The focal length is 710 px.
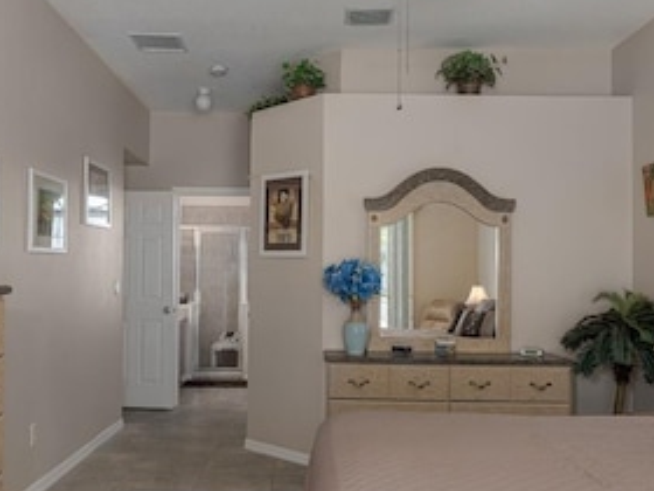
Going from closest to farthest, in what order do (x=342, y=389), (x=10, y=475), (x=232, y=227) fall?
(x=10, y=475), (x=342, y=389), (x=232, y=227)

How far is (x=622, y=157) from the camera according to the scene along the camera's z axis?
15.9 ft

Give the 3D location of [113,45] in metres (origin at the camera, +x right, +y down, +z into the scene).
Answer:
(-1.50, -1.39, 4.89)

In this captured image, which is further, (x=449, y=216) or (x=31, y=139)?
(x=449, y=216)

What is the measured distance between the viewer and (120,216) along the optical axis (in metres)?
5.82

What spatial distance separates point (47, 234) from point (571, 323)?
11.1ft

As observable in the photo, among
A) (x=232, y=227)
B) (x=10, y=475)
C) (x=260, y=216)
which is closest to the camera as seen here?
(x=10, y=475)

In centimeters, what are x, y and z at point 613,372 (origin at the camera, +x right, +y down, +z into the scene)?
(177, 79, 455)

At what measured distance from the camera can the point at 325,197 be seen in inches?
188

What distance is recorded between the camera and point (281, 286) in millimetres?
5051

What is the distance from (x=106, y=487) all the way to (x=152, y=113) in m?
3.70

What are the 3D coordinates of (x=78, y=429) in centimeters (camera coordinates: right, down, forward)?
(-169, 124, 471)

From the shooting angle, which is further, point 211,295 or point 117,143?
point 211,295

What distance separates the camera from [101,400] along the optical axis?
5257 millimetres

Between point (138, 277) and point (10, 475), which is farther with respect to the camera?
point (138, 277)

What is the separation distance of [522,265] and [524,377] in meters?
0.81

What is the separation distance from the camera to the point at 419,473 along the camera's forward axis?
2.01m

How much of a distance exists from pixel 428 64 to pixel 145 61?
2.09 m

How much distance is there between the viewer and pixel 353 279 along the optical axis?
15.0 feet

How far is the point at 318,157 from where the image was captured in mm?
4812

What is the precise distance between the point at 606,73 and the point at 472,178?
1337 millimetres

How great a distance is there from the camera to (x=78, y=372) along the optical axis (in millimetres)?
4700

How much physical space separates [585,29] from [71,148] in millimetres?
3454
